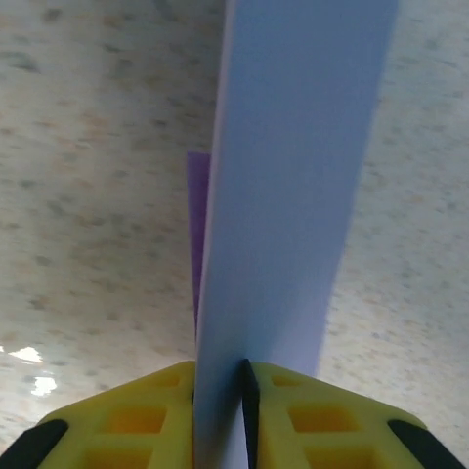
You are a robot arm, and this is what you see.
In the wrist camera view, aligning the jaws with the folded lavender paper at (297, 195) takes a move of 23 millimetres to the right and 31 millimetres up.
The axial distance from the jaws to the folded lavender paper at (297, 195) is 46 millimetres.
